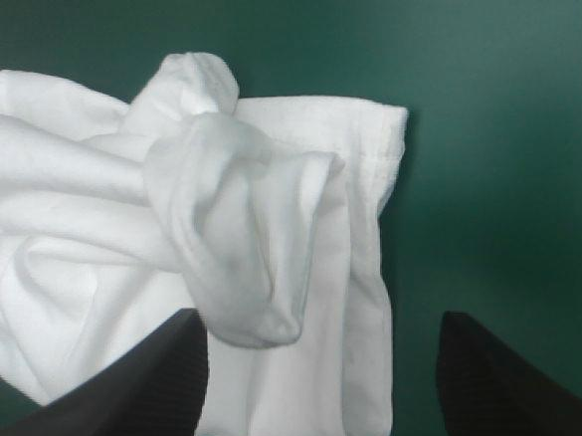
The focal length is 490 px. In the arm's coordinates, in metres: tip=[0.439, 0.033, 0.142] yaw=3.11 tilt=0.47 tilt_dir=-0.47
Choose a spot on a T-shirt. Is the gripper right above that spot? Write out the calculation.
T-shirt: pixel (100, 199)
Spot straight below the gripper: (384, 287)
Error right in the picture ≈ -0.092 m
Error up in the picture ≈ 0.028 m
Picture right, in the arm's axes = (cos(yaw), sin(yaw)) = (cos(3.11), sin(3.11)) = (-1.000, 0.032)
Picture up, in the arm's axes = (-sin(yaw), cos(yaw)) = (-0.032, -1.000)
Move = error right × picture right + error up × picture up = -0.092 × (-1.000, 0.032) + 0.028 × (-0.032, -1.000) = (0.091, -0.031) m
Target = tip + move = (0.439, 0.033) + (0.091, -0.031) = (0.530, 0.002) m
Distance to move = √(0.091² + (-0.031)²) = 0.096 m
Lined up (within 0.02 m)? 0.096 ≥ 0.02, so no
